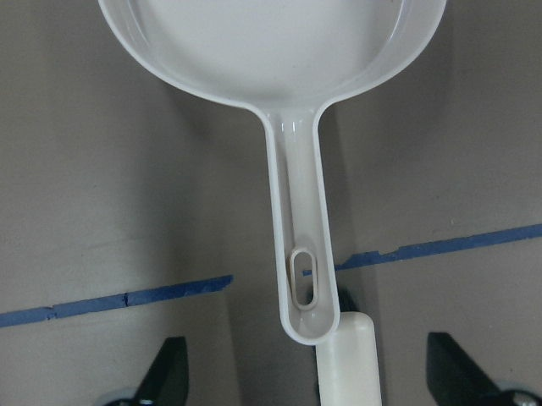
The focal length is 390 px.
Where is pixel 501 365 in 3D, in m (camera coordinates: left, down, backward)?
(-0.183, 0.130, -0.314)

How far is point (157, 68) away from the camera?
0.755ft

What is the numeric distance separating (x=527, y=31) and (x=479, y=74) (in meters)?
0.050

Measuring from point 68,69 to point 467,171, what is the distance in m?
0.299

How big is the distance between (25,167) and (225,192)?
13.9 centimetres

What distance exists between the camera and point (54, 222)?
27.7 centimetres

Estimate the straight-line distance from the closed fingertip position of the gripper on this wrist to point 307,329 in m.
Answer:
0.047

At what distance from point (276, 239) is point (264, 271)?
85 millimetres

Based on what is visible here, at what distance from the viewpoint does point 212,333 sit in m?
0.292

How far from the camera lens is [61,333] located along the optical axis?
0.283 meters

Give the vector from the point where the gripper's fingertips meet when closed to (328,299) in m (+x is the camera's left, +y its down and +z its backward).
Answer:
(-0.017, -0.007, -0.048)

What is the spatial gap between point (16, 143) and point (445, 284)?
33.1cm

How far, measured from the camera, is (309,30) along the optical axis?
0.280m

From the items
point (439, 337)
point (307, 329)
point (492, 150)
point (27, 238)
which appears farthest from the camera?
point (492, 150)

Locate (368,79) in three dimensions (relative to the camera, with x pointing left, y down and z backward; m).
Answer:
(-0.059, -0.078, -0.244)

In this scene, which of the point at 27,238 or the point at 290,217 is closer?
the point at 290,217

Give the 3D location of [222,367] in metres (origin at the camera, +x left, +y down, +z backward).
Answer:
(0.038, 0.122, -0.294)

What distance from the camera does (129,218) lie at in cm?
28.1

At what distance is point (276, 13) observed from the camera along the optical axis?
0.277m

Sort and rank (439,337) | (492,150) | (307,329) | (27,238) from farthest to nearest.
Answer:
(492,150) > (27,238) > (307,329) > (439,337)

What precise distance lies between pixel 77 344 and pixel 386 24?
0.322 metres

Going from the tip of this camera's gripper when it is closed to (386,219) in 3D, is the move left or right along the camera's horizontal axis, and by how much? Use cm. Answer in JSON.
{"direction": "right", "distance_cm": 7.3}

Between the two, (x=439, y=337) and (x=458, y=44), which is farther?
(x=458, y=44)

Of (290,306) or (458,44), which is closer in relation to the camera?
(290,306)

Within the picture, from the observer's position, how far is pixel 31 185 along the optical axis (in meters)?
0.274

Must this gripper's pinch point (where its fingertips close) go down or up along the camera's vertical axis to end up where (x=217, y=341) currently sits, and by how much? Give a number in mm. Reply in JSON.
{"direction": "down", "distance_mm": 44}

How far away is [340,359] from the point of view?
245 mm
